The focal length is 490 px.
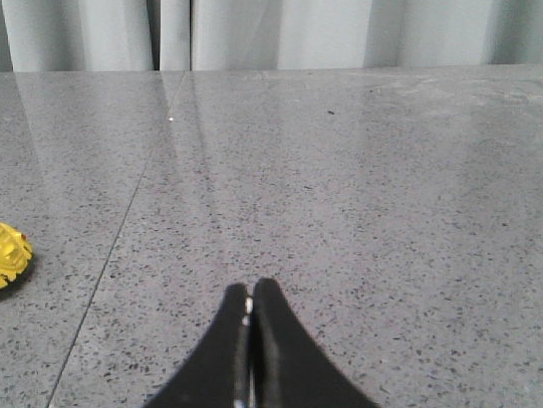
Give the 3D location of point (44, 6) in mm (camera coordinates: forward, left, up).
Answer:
(629, 296, 258)

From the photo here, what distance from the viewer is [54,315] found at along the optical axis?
0.237m

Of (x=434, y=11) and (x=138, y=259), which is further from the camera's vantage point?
(x=434, y=11)

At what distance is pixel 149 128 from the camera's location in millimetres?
466

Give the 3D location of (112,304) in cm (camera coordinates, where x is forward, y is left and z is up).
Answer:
(24.3, 7.8, -5.0)

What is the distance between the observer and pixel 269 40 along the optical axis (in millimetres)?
677

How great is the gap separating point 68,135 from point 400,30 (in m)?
0.464

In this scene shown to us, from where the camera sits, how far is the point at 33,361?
0.211 meters

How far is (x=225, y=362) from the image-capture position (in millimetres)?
80

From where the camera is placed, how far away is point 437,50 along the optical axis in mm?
680

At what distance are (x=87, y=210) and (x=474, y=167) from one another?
0.287 meters

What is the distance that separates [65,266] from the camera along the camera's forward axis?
0.270 meters

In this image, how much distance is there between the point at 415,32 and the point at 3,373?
63.4cm

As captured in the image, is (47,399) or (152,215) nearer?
(47,399)

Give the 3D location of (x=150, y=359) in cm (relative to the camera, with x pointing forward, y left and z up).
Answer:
(21.3, 5.2, -6.6)

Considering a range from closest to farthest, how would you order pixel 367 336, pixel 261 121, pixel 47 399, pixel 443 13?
pixel 47 399
pixel 367 336
pixel 261 121
pixel 443 13

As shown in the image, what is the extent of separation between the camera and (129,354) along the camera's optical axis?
0.709 feet

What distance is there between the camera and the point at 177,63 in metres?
0.659

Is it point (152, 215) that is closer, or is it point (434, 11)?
point (152, 215)

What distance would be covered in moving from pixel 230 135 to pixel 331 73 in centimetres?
25.5

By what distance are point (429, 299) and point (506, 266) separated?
56 millimetres

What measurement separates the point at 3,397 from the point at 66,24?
57.8 centimetres

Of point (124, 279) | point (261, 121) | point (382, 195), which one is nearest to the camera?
point (124, 279)
